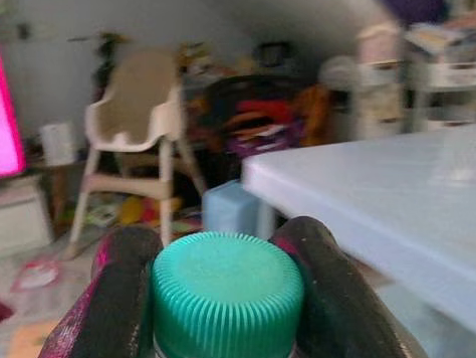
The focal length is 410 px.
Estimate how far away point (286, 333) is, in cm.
7.3
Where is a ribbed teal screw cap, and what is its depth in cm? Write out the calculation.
Position in the image: (228, 289)
Opposite edges: (155, 308), (300, 308)
Size in pixels = 300 - 155 = 145 px
True size ≈ 2.6 cm
Distance = focal length · true size / size in pixels = 410 · 2.6 / 145 = 7.4 cm
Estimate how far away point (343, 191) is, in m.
0.489
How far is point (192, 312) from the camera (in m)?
0.071
